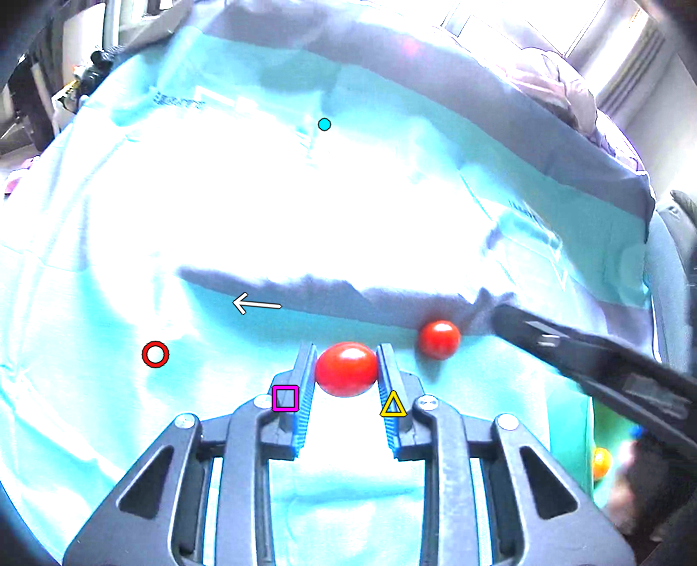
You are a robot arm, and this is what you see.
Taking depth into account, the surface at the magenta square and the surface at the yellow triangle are 35 mm apart.
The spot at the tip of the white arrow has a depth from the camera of 156 mm.
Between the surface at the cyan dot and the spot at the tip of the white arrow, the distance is 275 mm.
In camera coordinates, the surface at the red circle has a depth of 113 mm.
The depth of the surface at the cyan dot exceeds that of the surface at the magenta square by 231 mm.
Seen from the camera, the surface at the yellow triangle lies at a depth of 78 mm.
